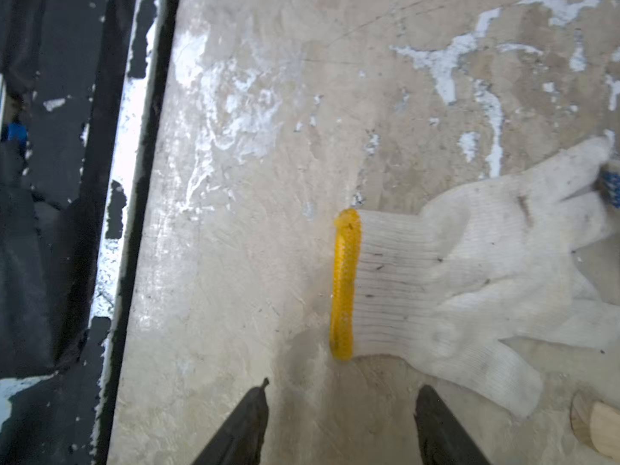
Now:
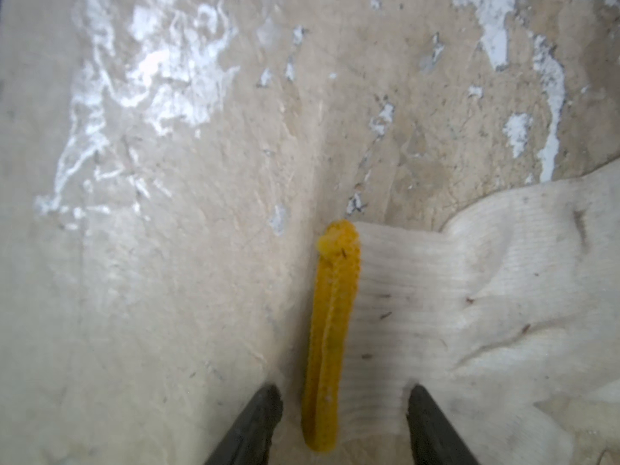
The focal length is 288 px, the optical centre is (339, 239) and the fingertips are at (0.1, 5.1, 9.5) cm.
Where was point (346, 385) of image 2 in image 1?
[357, 314]
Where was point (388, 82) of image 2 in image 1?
[374, 121]
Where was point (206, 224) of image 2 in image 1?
[267, 215]
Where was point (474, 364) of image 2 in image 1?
[446, 303]
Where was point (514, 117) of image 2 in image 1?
[464, 134]
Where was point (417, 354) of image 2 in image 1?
[404, 296]
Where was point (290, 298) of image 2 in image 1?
[319, 261]
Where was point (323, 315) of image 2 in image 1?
[338, 264]
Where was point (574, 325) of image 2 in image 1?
[521, 276]
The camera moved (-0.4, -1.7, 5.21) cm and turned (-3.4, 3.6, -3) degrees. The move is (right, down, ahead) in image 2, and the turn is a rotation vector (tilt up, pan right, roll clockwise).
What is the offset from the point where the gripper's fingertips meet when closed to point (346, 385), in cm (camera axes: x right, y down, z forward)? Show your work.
Match in image 1: (357, 314)
Lens distortion: small
Corrected for the turn = (357, 314) rotated by (3.4, -3.6, 3) degrees = (335, 296)
Shift in y = 296 - 385 = -89 px
Pixels from centre = 296 - 239 = 57 px
Depth = (focal length * move down - pixels from centre * move ahead) / shift = (288 * (-1.7) - 57 * 5.21) / (-89) = (-489.6 - 296.97) / (-89) = -786.57 / (-89) = 8.8 cm
Right of the camera: about 0.2 cm
Down from the camera: about 4.2 cm
From the fingertips = (right, down, depth) - fingertips = (0.2, 4.2, 8.8) - (0.1, 5.1, 9.5) = (0.1, -0.9, -0.7) cm
Between the fingers? maybe
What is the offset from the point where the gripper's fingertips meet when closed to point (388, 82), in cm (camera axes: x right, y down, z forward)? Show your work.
Match in image 1: (374, 121)
Lens distortion: small
Corrected for the turn = (374, 121) rotated by (3.4, -3.6, 3) degrees = (363, 103)
Shift in x = 363 - 388 = -25 px
Pixels from centre = 363 - 339 = 24 px
Depth = (focal length * move right - pixels from centre * move ahead) / shift = (288 * (-0.4) - 24 * 5.21) / (-25) = (-115.2 - 125.04) / (-25) = -240.24 / (-25) = 9.6 cm
Right of the camera: about 1.7 cm
Down from the camera: about -4.9 cm
From the fingertips = (right, down, depth) - fingertips = (1.7, -4.9, 9.6) - (0.1, 5.1, 9.5) = (1.6, -10.0, 0.1) cm
Between the fingers? no
